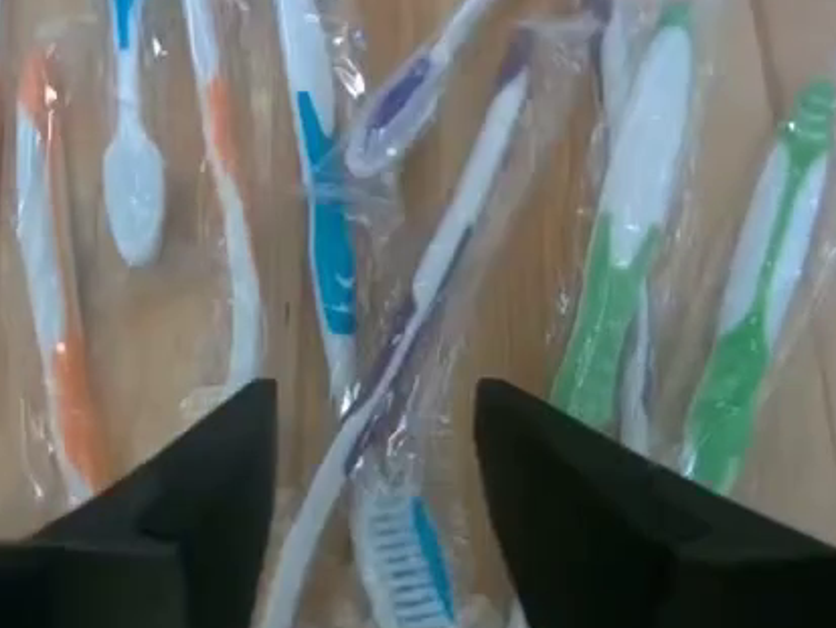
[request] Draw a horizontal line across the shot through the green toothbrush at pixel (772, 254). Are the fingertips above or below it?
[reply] below
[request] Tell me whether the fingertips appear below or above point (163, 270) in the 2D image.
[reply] below
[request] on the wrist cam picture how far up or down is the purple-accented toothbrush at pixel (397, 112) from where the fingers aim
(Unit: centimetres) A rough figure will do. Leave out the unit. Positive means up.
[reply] +4
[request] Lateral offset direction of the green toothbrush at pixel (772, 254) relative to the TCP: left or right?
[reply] right
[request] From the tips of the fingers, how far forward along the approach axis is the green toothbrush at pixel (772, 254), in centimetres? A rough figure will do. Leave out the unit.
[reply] 6
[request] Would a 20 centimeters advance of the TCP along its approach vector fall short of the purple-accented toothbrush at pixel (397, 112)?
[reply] no
